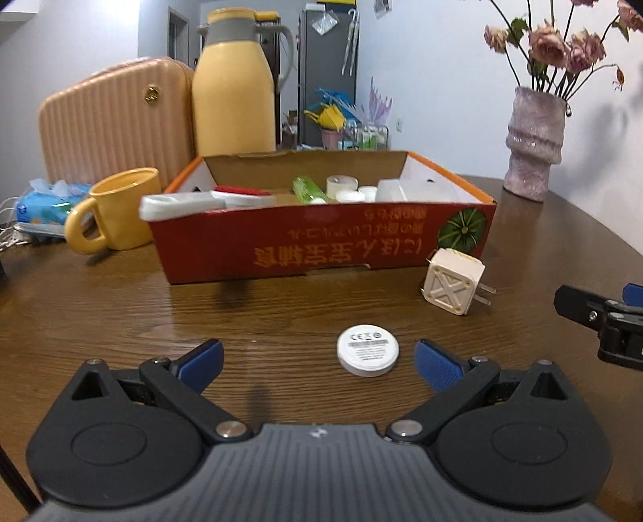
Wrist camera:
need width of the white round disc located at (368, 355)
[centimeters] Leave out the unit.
4.2
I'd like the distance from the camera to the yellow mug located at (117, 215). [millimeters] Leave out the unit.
283
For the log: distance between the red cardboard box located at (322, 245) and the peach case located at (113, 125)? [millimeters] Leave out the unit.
406
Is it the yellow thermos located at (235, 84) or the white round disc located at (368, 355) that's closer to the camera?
white round disc
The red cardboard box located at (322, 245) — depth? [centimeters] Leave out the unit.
25.6
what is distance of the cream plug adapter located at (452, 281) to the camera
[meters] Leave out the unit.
0.220
